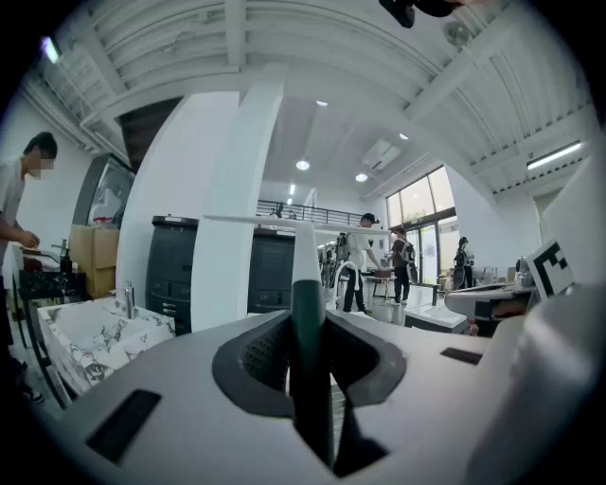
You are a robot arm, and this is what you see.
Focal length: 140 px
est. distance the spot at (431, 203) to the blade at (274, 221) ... 20 ft
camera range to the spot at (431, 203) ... 13 ft
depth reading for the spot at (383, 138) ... 13 ft
